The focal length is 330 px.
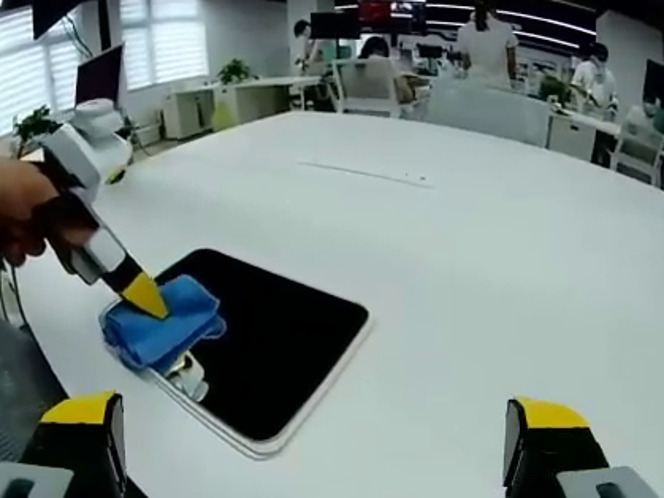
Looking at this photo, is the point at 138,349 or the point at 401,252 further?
the point at 401,252

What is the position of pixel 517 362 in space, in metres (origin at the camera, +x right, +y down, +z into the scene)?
(0.165, 0.097, 0.248)

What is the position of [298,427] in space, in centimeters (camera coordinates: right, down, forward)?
(-2.0, 12.1, 20.3)

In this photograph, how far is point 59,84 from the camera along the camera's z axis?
2715mm

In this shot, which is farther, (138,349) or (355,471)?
(138,349)

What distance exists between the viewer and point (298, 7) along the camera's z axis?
15.825ft

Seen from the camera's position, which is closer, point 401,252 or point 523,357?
point 523,357

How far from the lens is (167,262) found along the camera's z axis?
13.99 inches

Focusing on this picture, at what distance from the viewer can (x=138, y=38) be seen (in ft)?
10.911

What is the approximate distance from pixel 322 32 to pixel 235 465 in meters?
2.916

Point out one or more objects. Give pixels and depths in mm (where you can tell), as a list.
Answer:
- cloth [162, 324]: 249 mm
- mirror [270, 338]

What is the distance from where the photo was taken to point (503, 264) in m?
0.371

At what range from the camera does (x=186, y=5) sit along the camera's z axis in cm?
366.1

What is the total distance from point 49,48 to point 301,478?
4844mm

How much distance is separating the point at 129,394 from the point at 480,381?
279mm

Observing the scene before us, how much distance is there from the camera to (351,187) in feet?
1.788

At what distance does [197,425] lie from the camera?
0.644 ft

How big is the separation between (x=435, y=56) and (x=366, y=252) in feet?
12.894
